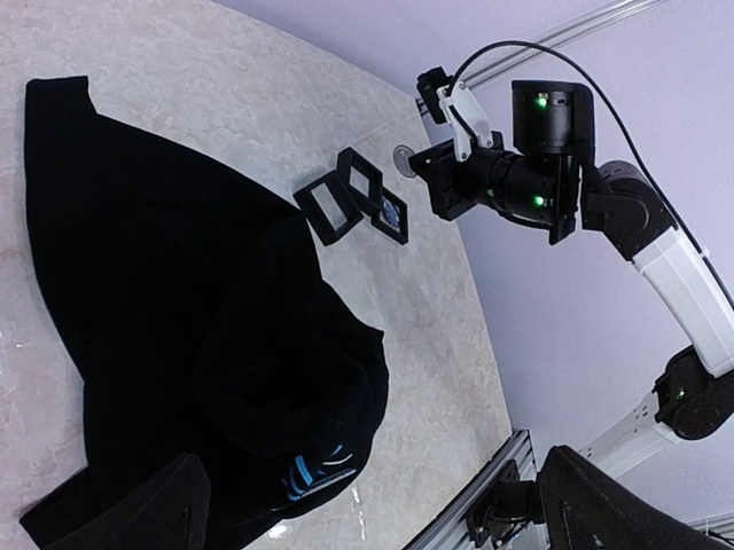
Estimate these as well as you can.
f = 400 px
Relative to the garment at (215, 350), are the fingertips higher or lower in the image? lower
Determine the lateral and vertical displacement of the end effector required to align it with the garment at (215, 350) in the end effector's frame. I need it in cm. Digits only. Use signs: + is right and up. [-9.8, -6.2]
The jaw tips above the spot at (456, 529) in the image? yes
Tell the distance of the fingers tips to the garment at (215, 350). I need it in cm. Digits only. 18.0
